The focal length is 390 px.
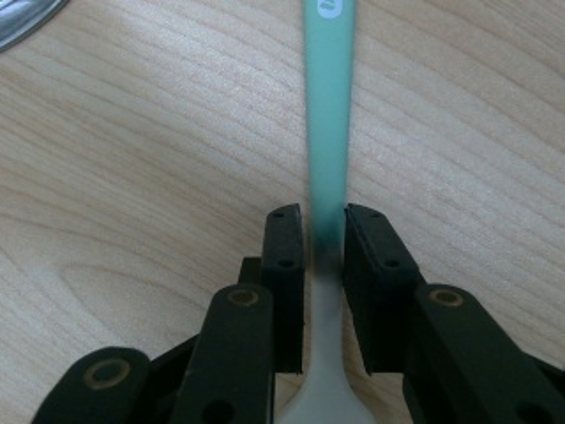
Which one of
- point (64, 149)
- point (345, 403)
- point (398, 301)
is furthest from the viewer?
point (64, 149)

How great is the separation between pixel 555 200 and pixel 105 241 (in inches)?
5.42

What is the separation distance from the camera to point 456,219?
115mm

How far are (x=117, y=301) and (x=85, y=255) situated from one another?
0.017m

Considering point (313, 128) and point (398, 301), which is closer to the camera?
point (398, 301)

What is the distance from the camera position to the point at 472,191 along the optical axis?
0.374 feet

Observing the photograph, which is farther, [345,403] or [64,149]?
[64,149]

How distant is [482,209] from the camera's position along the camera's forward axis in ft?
0.374

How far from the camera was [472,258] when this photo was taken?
0.115 metres

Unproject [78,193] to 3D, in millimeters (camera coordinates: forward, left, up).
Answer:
(120, 63, 6)

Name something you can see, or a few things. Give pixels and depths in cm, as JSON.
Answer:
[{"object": "wooden table", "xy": [535, 133], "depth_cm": 11.2}, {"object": "mint-green utensil handle", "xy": [329, 106], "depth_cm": 9.7}]

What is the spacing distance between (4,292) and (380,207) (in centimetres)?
12.1

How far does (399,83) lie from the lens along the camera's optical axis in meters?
0.113

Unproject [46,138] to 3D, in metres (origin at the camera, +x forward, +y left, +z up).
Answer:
(0.119, 0.073, 0.023)

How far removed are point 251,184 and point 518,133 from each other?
81 mm

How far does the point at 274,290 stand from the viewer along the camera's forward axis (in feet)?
0.241

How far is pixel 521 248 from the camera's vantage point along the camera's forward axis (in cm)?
11.4

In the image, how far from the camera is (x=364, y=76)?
0.373 ft
